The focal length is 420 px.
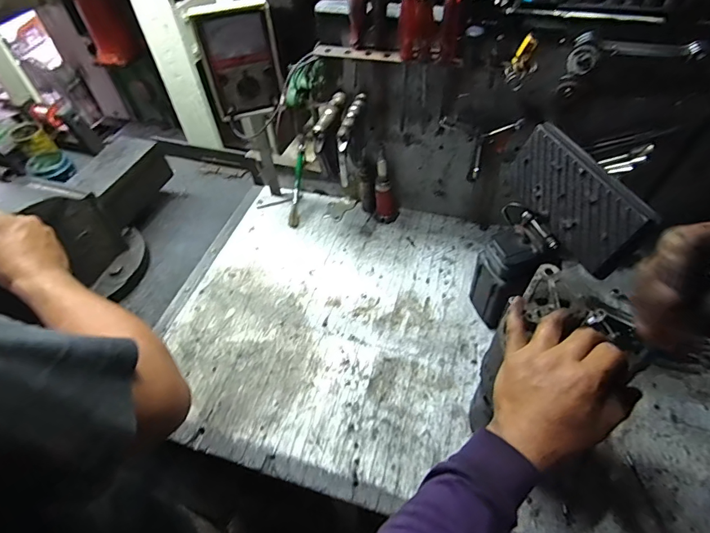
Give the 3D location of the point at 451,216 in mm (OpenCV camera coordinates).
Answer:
(208, -109, 905)

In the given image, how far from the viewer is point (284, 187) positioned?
38.36 inches

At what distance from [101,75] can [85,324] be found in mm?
1479

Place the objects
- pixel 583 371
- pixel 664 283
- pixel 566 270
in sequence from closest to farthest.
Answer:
1. pixel 664 283
2. pixel 583 371
3. pixel 566 270

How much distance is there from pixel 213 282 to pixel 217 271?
0.028 m

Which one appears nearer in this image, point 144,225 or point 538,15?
point 538,15

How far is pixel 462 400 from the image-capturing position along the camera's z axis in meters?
0.653

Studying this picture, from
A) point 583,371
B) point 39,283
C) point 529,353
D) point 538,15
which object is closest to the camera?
point 583,371

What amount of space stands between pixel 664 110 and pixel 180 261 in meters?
0.909

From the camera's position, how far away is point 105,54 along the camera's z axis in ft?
4.063

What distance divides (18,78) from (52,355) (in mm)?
1379

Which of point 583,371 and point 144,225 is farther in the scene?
point 144,225

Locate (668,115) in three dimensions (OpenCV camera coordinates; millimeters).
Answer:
(445, -214, 594)

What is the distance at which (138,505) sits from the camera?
566 mm

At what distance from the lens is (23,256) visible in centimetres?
53.5

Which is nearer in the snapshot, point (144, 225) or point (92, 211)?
point (92, 211)

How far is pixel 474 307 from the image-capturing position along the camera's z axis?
29.68 inches

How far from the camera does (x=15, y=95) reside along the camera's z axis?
1.277 meters

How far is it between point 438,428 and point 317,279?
349mm

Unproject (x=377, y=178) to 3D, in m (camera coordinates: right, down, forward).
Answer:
(0.044, -0.172, 0.823)

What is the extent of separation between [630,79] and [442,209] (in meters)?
0.397

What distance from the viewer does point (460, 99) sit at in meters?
0.678

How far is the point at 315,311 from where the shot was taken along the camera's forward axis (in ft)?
2.522
